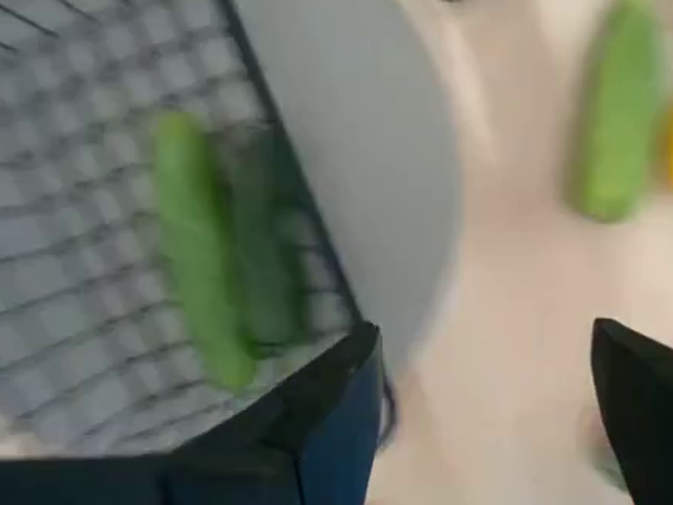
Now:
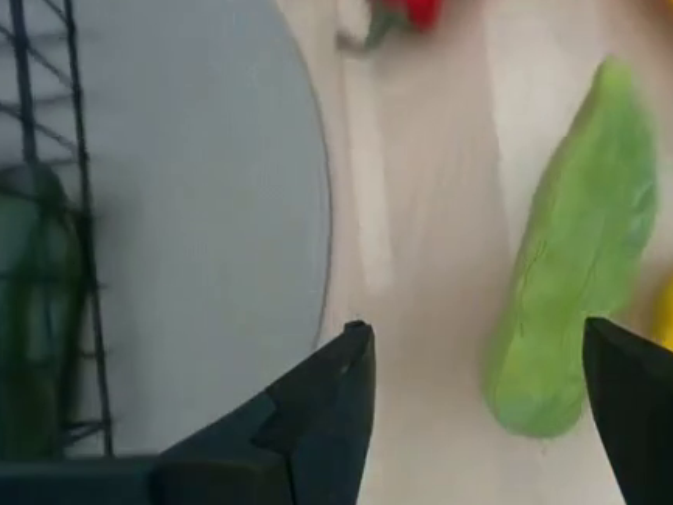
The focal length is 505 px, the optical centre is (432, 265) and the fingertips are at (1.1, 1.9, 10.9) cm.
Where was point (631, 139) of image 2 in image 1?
[645, 30]
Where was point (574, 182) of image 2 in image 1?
[614, 67]
